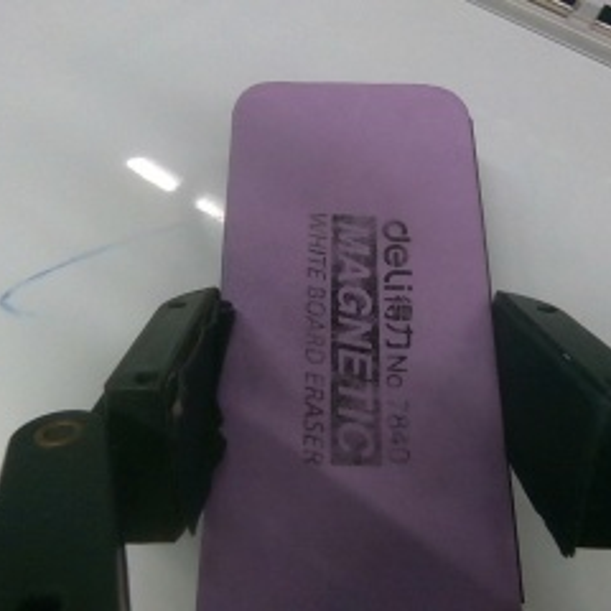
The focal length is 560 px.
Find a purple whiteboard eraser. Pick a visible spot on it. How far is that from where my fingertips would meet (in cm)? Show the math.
Where the fingertips would meet: at (343, 337), depth ≈ 11.2 cm
Purple whiteboard eraser: at (357, 518), depth ≈ 8.0 cm
Ahead = object depth - fingertip depth = 8.0 - 11.2 = -3.2 cm
Right of the fingertips ≈ 0.0 cm
Down from the fingertips ≈ 2.4 cm
Straight-line distance = √(ahead² + right² + down²) = √((-3.2)² + 0.0² + 2.4²) = 4.0 cm
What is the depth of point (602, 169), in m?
0.14
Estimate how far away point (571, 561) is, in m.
0.11
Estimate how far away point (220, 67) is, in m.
0.15
